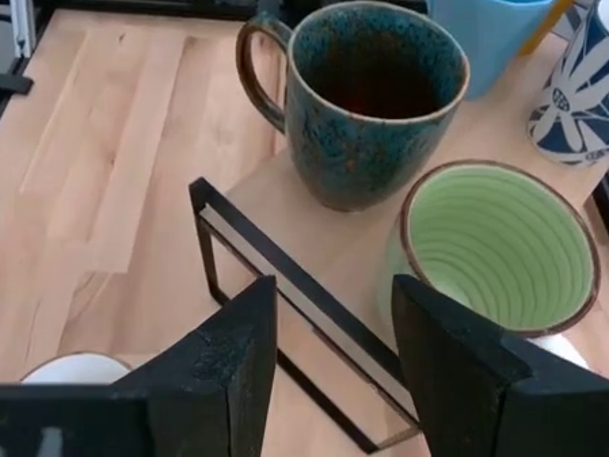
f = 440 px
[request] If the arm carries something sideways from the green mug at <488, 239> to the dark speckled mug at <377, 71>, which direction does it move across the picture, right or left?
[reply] Left.
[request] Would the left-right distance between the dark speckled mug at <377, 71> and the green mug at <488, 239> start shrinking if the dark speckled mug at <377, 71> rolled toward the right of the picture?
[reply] Yes.
